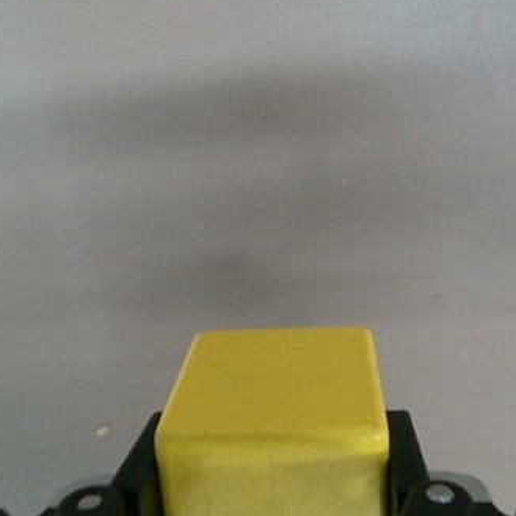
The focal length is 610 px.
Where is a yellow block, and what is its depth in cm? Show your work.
Position in the image: (273, 444)
Opposite edges: (159, 460), (386, 460)
Size in the image = 386 - 159 = 227 px
Real size ≈ 4.7 cm
Depth = focal length × real size / size in the image = 610 × 4.7 / 227 = 12.6 cm
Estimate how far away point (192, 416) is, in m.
0.13
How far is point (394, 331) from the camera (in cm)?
30.9
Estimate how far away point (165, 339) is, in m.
0.32
